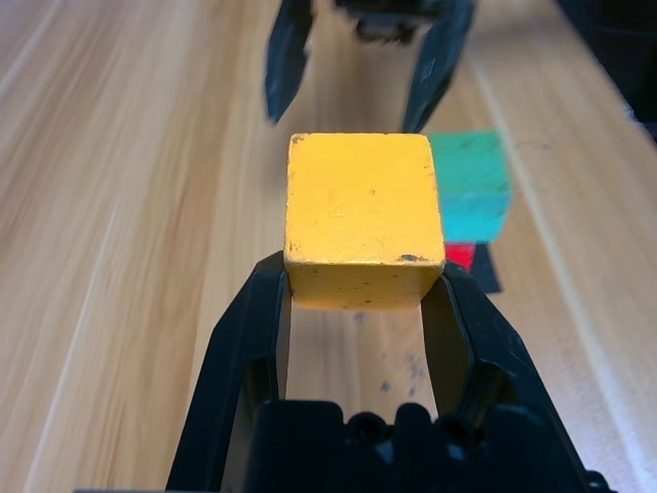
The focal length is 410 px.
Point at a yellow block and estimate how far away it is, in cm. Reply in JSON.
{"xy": [363, 230], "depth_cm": 9.9}
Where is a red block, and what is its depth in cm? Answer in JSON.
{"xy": [459, 254], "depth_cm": 22.5}
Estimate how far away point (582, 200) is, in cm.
26.4
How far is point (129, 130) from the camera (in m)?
0.398
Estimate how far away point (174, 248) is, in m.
0.306
